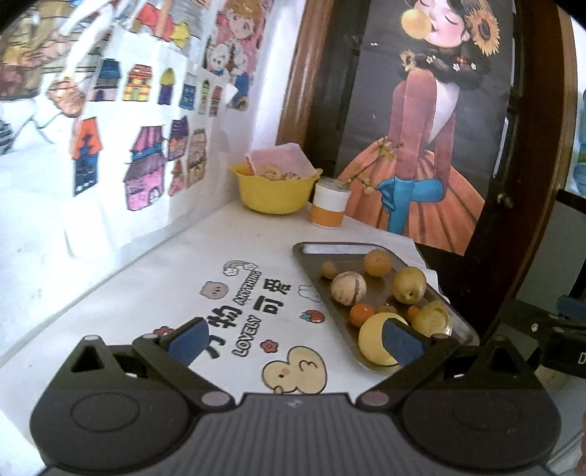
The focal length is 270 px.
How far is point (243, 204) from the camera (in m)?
0.660
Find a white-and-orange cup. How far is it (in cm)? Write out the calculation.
Pixel: (329, 207)
Opposite edges: (322, 226), (335, 179)
Size in pixels = √((335 - 322)² + (226 - 179)²) = 49 px
Real size ≈ 11.2 cm
Distance = focal length × real size / size in pixels = 270 × 11.2 / 49 = 61.7 cm
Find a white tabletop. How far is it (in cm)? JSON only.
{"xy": [176, 271], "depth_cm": 34.5}
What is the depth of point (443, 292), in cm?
101.4
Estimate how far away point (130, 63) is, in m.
0.200
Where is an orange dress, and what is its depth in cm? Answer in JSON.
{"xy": [421, 154], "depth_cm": 82.3}
